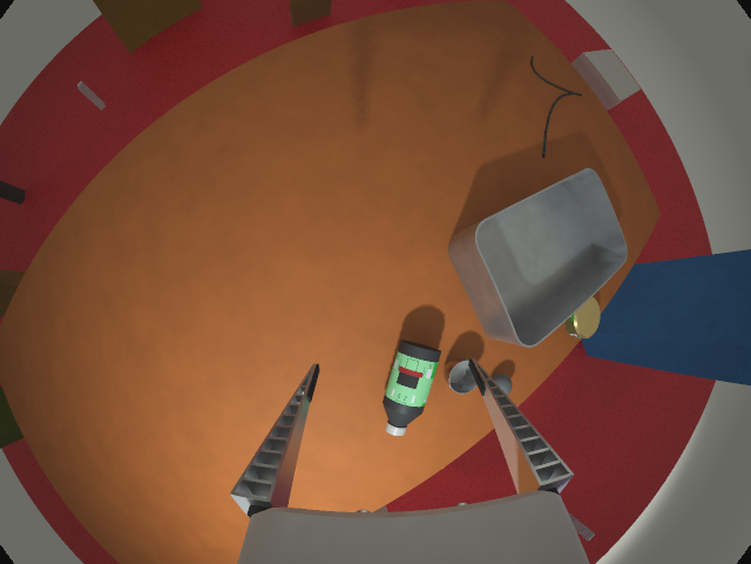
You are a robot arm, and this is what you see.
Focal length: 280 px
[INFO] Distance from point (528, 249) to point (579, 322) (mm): 168 mm
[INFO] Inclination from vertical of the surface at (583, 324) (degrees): 89°
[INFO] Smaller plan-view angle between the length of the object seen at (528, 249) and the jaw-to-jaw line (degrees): 26°
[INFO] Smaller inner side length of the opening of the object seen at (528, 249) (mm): 184 mm
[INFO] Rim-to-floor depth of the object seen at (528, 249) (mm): 89 mm
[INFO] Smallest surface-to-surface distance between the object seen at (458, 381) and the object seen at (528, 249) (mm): 53 mm
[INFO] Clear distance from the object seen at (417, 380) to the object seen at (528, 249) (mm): 87 mm
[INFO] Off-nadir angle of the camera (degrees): 8°
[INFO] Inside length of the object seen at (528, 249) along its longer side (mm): 322 mm
